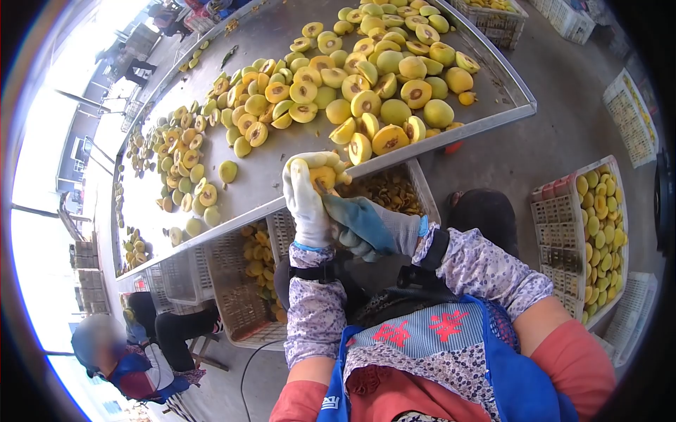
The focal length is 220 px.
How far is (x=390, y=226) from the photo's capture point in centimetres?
27.3

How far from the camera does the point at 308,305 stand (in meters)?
0.303

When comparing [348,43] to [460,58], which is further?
[348,43]

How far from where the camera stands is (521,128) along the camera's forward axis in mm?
559

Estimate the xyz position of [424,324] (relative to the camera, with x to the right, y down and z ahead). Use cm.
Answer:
(10.6, 15.5, 23.0)

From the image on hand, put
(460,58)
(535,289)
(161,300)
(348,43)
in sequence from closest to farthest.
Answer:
1. (535,289)
2. (460,58)
3. (348,43)
4. (161,300)

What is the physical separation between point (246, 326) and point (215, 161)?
643 mm

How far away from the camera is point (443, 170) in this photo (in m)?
0.706

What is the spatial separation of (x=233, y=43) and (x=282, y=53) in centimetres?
32.6

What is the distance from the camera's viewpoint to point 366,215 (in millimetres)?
278

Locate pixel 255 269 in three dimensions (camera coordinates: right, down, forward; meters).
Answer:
(-0.350, 0.271, 0.803)

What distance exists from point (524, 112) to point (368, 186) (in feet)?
1.780

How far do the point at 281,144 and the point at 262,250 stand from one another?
50.7 centimetres

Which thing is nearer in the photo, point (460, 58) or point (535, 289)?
point (535, 289)

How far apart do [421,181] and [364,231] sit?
0.931ft

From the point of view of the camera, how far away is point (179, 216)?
58.5cm

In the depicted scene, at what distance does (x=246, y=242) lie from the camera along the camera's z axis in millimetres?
831

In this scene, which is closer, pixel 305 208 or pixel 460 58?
pixel 305 208

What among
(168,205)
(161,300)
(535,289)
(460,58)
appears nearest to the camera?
(535,289)

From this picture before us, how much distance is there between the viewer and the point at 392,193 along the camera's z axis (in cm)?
68.5

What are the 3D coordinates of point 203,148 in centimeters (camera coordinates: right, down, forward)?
(-44.8, -17.7, 58.6)

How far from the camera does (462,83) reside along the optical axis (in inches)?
13.51

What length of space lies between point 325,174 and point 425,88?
264mm
